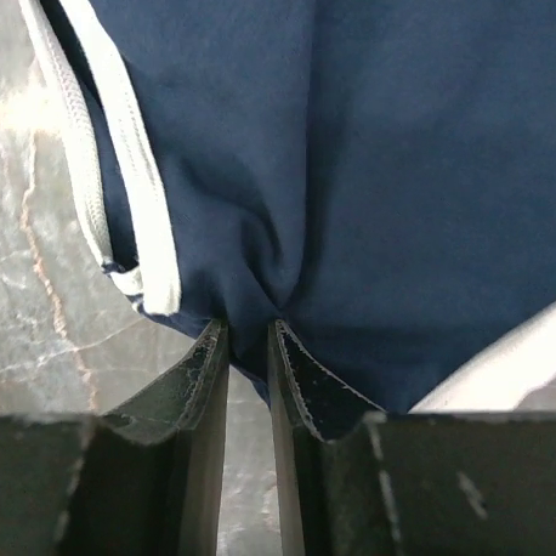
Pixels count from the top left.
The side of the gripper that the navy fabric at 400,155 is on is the right.
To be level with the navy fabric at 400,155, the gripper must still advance 2.6 centimetres.
